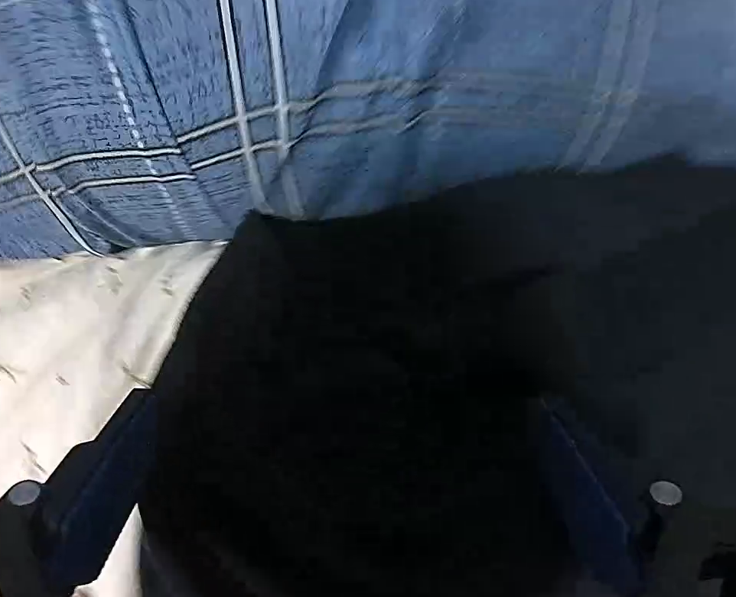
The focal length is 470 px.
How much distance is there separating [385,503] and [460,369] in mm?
53

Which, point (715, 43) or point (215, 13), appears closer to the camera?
point (215, 13)

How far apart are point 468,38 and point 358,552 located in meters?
0.168

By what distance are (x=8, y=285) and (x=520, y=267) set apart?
0.239 metres

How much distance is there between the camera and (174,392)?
0.157m

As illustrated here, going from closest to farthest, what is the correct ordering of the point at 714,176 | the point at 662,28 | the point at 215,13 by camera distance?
the point at 215,13 → the point at 662,28 → the point at 714,176

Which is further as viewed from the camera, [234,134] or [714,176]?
[714,176]

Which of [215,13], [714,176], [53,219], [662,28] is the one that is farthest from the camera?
[714,176]

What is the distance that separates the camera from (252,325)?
6.73 inches

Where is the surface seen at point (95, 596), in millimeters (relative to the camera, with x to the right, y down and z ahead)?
(-104, 120, 134)

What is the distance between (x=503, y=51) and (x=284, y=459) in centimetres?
15.4

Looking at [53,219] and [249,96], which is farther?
[53,219]

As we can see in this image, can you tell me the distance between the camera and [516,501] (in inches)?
5.56

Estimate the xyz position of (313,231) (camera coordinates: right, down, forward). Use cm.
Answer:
(-2.2, -2.7, 18.9)

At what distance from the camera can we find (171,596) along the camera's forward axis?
4.88 inches

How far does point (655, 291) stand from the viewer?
0.581 ft

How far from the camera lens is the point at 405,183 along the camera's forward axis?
18.5cm

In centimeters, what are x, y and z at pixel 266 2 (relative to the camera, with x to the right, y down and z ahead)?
(-3.0, -8.8, 11.8)

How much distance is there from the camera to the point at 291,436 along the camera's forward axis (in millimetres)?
145

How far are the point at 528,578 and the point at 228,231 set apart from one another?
0.577 feet

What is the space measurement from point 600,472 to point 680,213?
0.172 m

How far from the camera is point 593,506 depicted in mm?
74

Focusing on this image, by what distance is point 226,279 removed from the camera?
0.594ft
